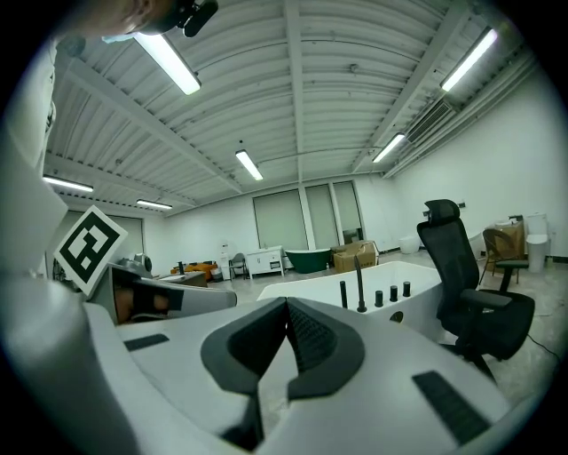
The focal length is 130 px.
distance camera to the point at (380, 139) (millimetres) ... 2176
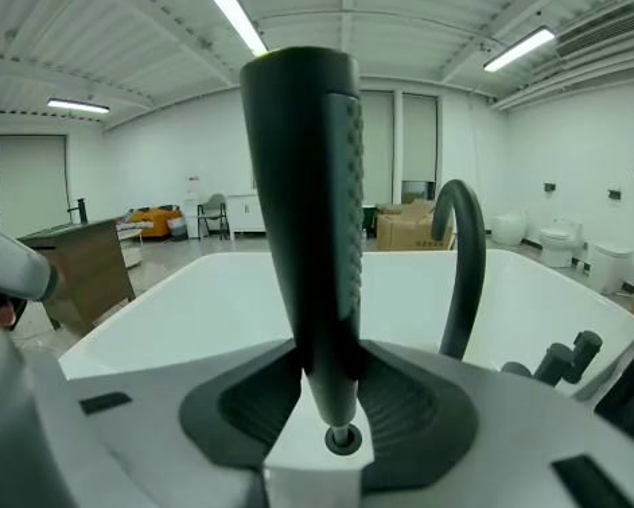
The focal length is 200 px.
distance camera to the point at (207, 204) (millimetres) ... 3464
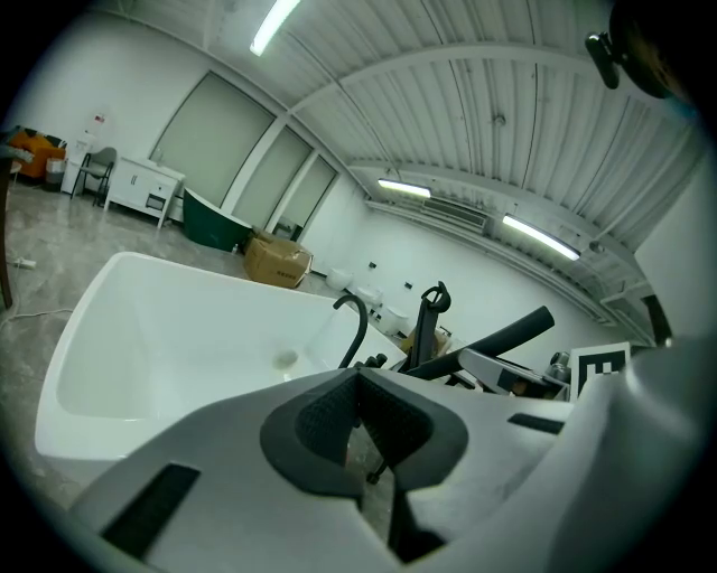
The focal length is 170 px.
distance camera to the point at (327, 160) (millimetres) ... 3322
